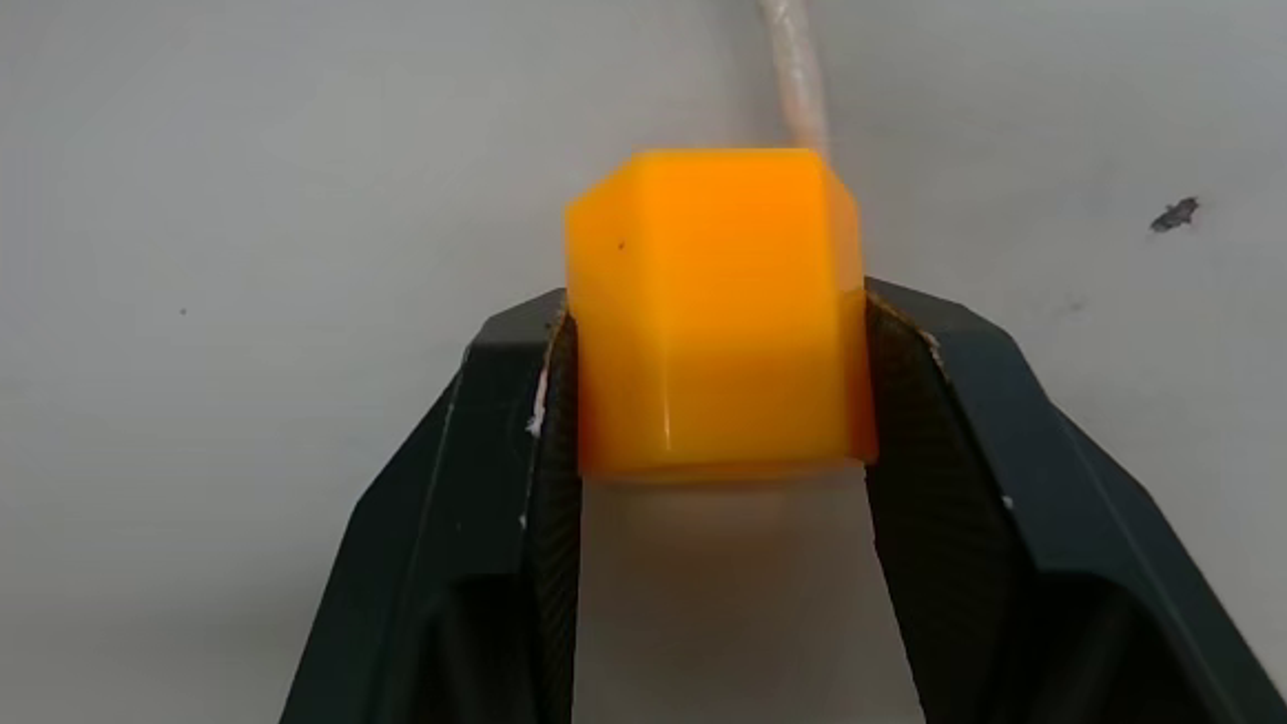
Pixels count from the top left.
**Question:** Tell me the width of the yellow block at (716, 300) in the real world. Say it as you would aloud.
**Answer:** Three centimetres.

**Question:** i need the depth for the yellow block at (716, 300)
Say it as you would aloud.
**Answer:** Eight centimetres.

